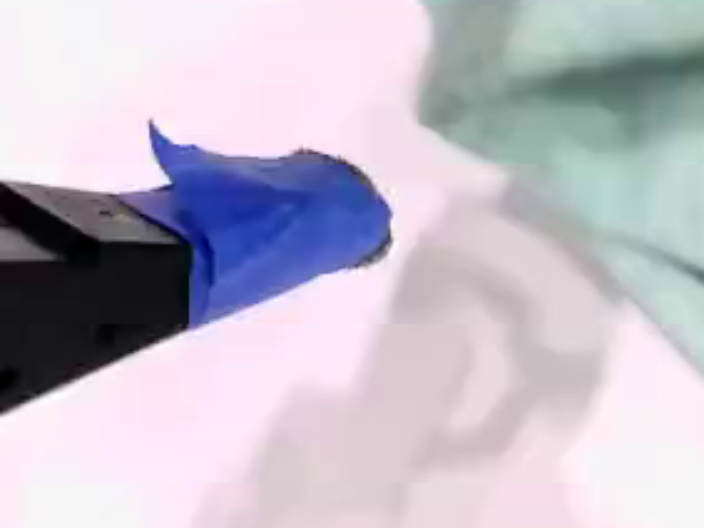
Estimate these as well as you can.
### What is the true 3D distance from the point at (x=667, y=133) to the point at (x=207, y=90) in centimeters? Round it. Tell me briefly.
11 centimeters

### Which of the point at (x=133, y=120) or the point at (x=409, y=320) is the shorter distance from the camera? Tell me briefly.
The point at (x=409, y=320) sits closer.

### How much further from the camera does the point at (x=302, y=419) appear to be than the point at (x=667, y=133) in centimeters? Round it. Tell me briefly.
by 6 centimeters

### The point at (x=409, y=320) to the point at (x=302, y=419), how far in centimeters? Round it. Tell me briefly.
Straight line: 3 centimeters.

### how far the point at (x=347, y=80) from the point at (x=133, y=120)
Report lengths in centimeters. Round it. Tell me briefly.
Around 6 centimeters, point to point.

